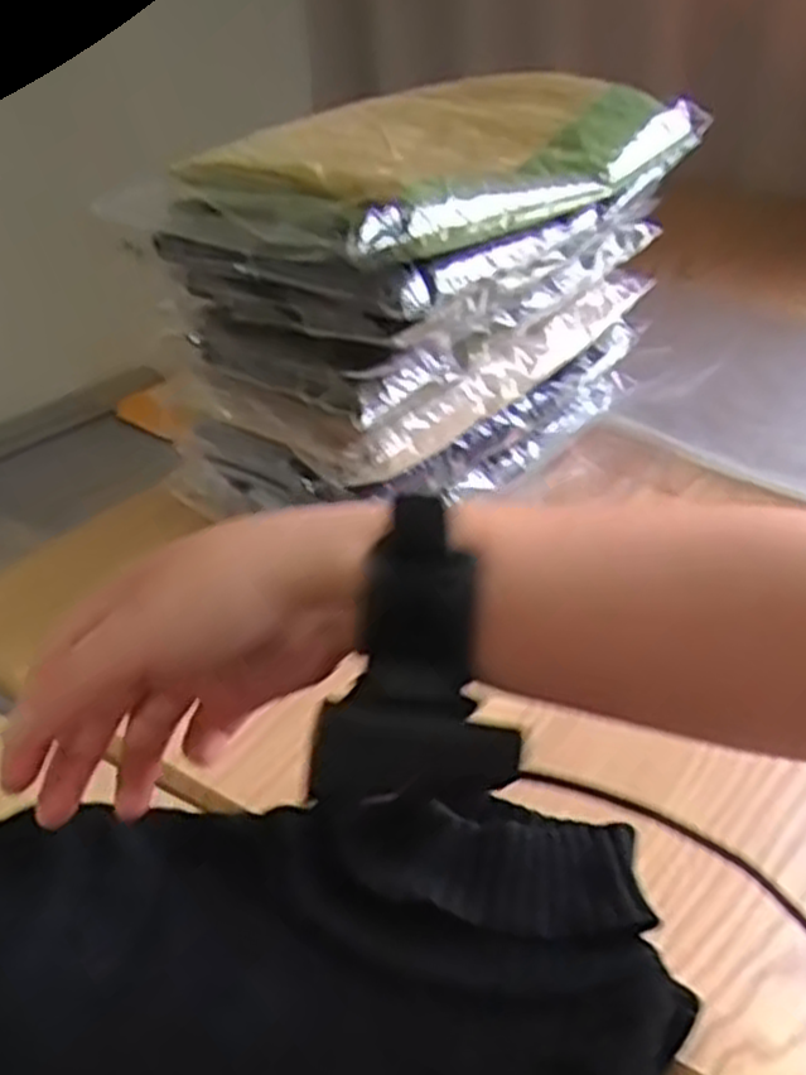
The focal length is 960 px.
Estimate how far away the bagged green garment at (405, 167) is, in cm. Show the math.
Edges: (168, 225), (699, 109)
Physical span ≈ 30.2 cm
Span in the image = sqrt((699 - 168)^2 + (225 - 109)^2) = 544 px
Distance from the camera = focal length * physical span / span in the image = 960 * 30.2 / 544 = 53.3 cm
